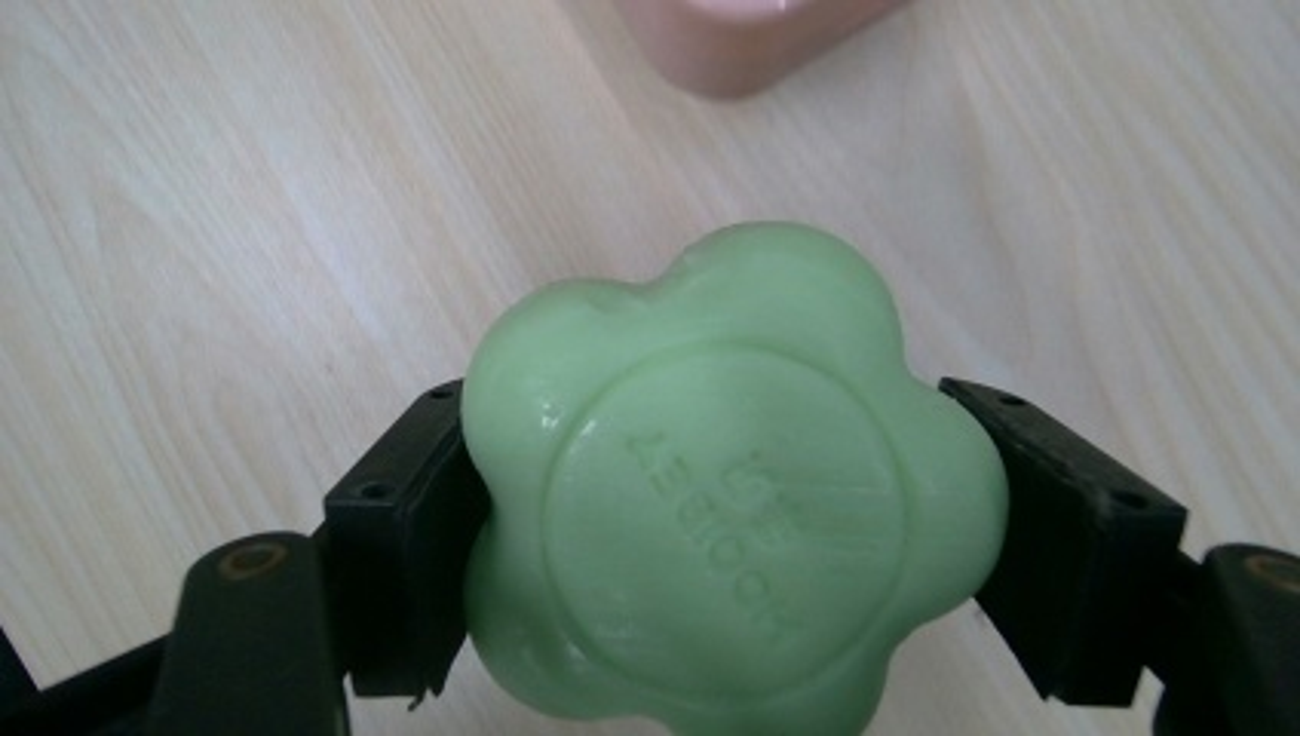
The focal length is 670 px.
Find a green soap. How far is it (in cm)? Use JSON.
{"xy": [746, 489], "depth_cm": 6.7}
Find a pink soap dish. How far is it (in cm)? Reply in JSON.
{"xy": [718, 44], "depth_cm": 13.5}
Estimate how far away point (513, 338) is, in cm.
7.1
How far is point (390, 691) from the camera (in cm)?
7.0
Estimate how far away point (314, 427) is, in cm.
15.7
